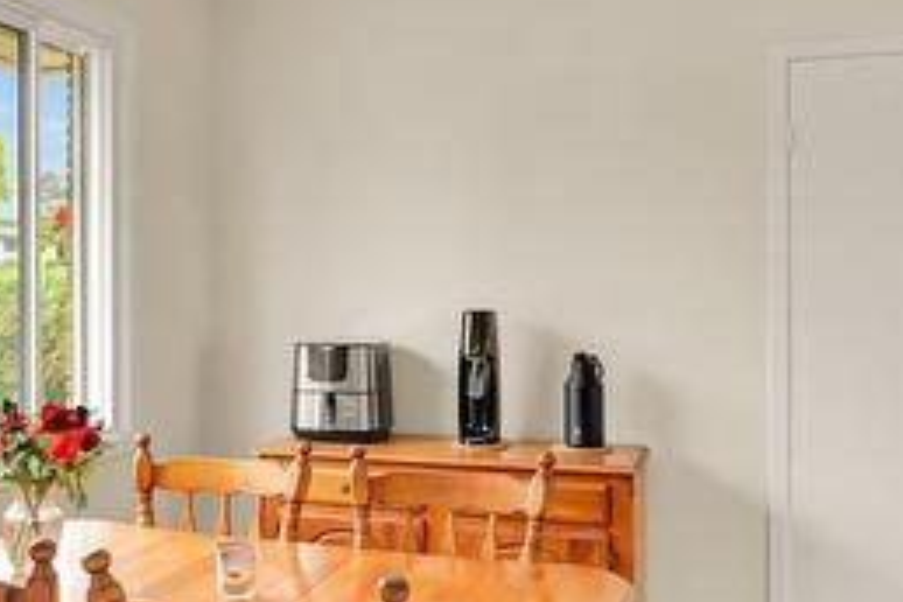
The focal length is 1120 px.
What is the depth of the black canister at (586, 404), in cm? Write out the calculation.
Edges: (583, 350), (583, 448)
Physical span ≈ 31.1 cm
Span in the image = 448 - 350 = 98 px
Distance = focal length * physical span / span in the image = 1120 * 31.1 / 98 = 355.4 cm
